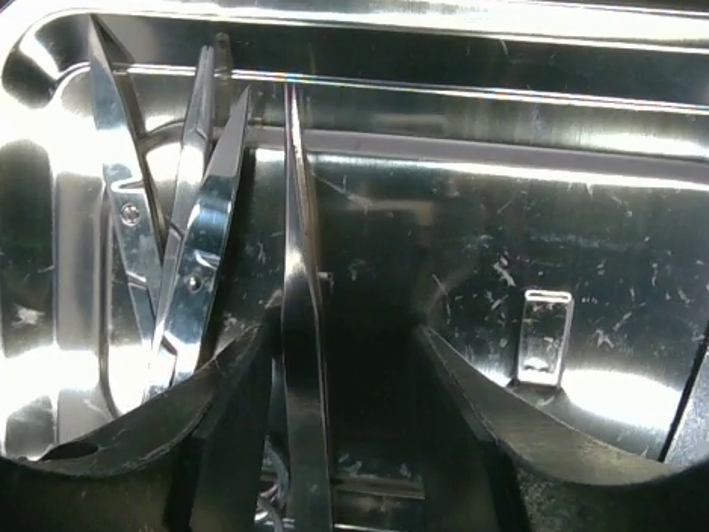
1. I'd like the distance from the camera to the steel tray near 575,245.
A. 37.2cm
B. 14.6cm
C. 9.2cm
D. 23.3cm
B. 14.6cm
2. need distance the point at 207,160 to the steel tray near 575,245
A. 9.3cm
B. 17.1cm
A. 9.3cm
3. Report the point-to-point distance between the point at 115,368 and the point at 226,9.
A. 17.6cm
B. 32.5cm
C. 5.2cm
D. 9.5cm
D. 9.5cm
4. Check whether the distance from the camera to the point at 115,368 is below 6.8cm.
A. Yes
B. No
B. No
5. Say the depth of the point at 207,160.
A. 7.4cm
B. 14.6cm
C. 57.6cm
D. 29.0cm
B. 14.6cm
